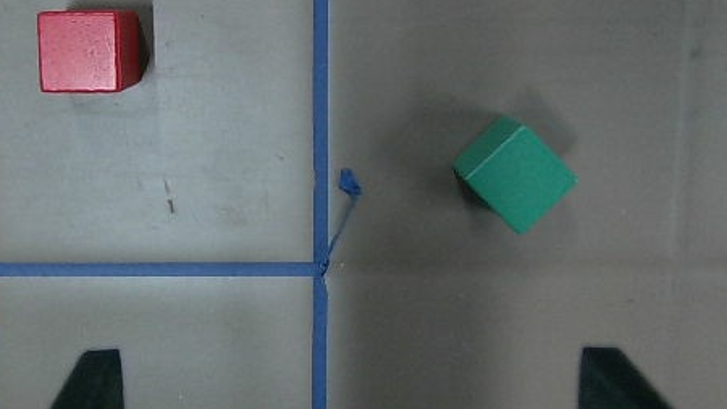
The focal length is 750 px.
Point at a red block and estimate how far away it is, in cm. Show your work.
Location: (91, 50)
Endpoints: (39, 52), (142, 52)
Size in pixels = 142 - 39 = 103 px
Real size ~ 6.6 cm
Distance = focal length * real size / size in pixels = 750 * 6.6 / 103 = 48.1 cm
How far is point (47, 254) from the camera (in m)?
0.512
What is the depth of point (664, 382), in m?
0.514
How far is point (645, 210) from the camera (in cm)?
50.0
